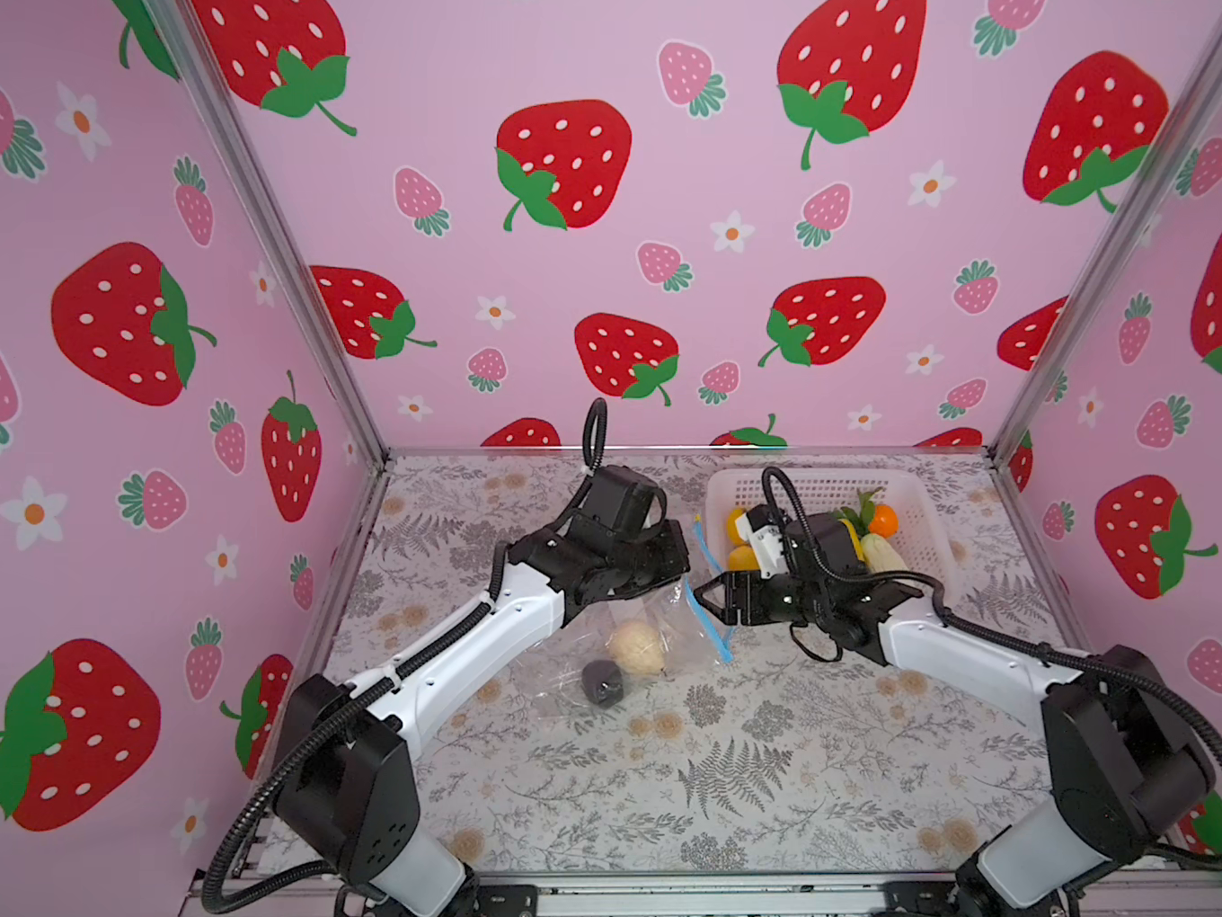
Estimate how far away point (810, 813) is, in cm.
83.5
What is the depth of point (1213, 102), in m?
0.795
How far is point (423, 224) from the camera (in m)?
0.940
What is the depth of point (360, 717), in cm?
46.5
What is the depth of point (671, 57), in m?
0.794
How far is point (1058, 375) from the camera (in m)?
1.112
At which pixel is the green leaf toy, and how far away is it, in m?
(869, 509), 1.067 m
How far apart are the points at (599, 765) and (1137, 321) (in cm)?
97.8
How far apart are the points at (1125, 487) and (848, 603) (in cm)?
57.8
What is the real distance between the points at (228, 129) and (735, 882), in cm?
110.9
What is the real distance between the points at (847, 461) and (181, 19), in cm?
111.9
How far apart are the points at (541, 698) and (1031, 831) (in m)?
0.611
